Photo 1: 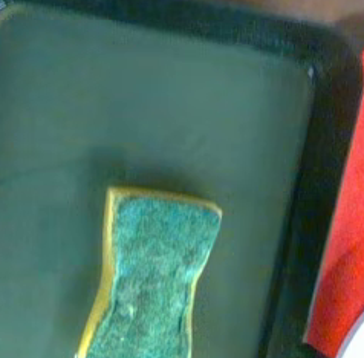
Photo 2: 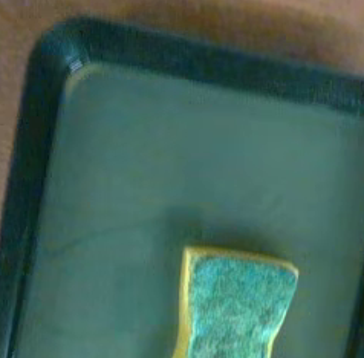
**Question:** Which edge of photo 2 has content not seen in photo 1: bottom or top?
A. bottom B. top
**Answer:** B

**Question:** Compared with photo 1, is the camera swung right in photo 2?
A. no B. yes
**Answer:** A

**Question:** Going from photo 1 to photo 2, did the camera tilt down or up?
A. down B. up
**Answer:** B

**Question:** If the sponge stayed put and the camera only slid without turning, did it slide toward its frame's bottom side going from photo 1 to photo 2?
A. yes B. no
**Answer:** B

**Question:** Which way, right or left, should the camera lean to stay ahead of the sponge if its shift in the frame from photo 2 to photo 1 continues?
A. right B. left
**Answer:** B

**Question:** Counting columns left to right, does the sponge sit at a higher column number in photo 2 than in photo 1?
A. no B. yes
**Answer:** B

